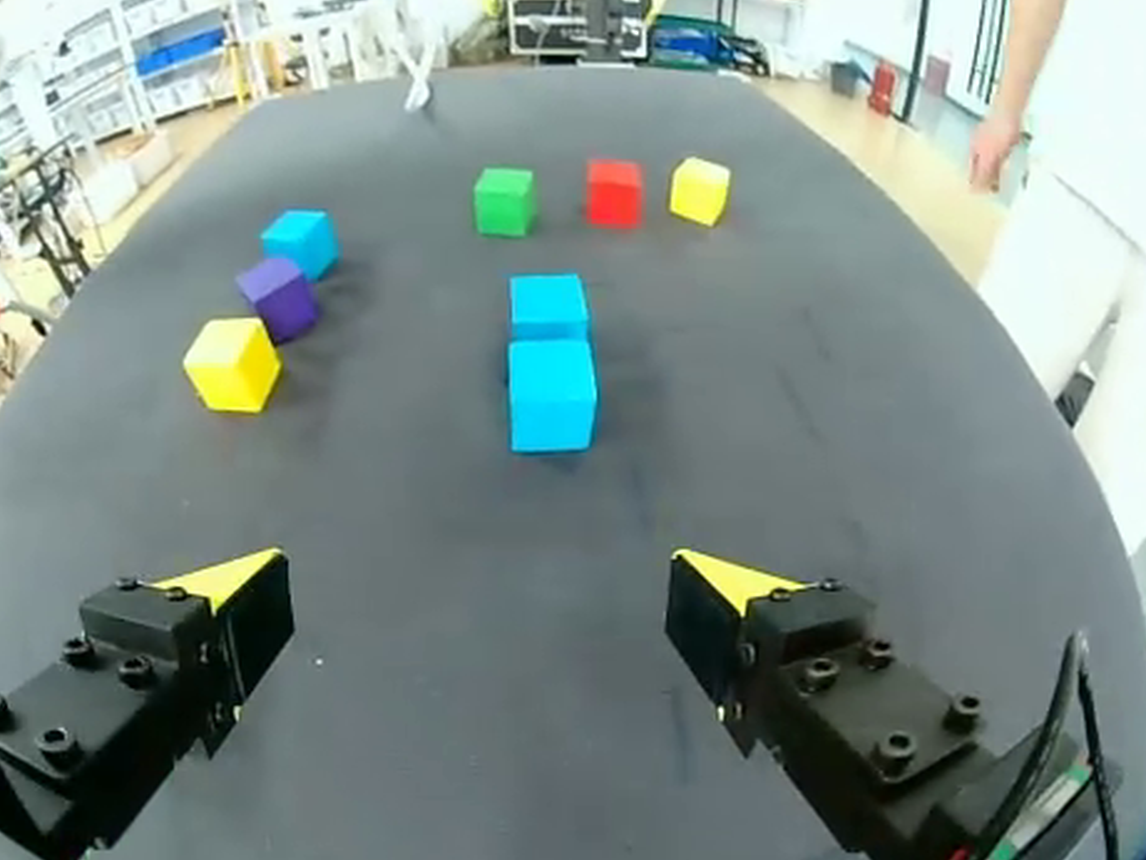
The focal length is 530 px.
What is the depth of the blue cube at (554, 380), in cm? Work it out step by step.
True size ≈ 4.1 cm
Opposite edges: (554, 341), (554, 451)
Size in the image = 451 − 341 = 110 px
Distance from the camera = focal length × true size / size in the image = 530 × 4.1 / 110 = 19.8 cm
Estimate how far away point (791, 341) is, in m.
0.234
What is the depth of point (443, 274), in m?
0.282
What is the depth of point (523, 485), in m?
0.189
